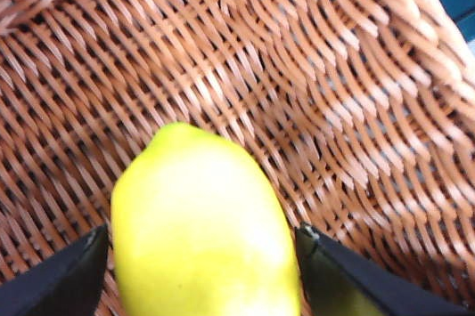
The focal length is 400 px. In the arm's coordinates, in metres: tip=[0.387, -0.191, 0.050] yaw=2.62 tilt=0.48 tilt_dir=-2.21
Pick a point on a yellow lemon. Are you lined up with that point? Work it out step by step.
Yellow lemon: pixel (202, 289)
Spot straight below the gripper: (203, 237)
Offset right in the image ≈ -0.002 m
Offset up in the image ≈ -0.013 m
Image right, in the arm's axes = (cos(yaw), sin(yaw)) = (cos(2.62), sin(2.62)) = (-0.867, 0.498)
Image up, in the arm's axes = (-sin(yaw), cos(yaw)) = (-0.498, -0.867)
Move = offset right · image right + offset up · image up = -0.002 · (-0.867, 0.498) + (-0.013) · (-0.498, -0.867) = (0.008, 0.010) m
Target = tip + move = (0.387, -0.191) + (0.008, 0.010) = (0.395, -0.181) m
Distance to move = √(0.008² + 0.010²) = 0.013 m
Lined up (within 0.02 m)? 0.013 < 0.02, so yes
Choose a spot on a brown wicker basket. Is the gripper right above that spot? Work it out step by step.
Brown wicker basket: pixel (313, 75)
Spot straight below the gripper: (203, 237)
Offset right in the image ≈ 0.042 m
Offset up in the image ≈ 0.058 m
Image right, in the arm's axes = (cos(yaw), sin(yaw)) = (cos(2.62), sin(2.62)) = (-0.867, 0.498)
Image up, in the arm's axes = (-sin(yaw), cos(yaw)) = (-0.498, -0.867)
Move = offset right · image right + offset up · image up = 0.042 · (-0.867, 0.498) + 0.058 · (-0.498, -0.867) = (-0.065, -0.029) m
Target = tip + move = (0.387, -0.191) + (-0.065, -0.029) = (0.322, -0.220) m
Distance to move = √((-0.065)² + (-0.029)²) = 0.071 m
Lined up (within 0.02 m)? 0.071 ≥ 0.02, so no
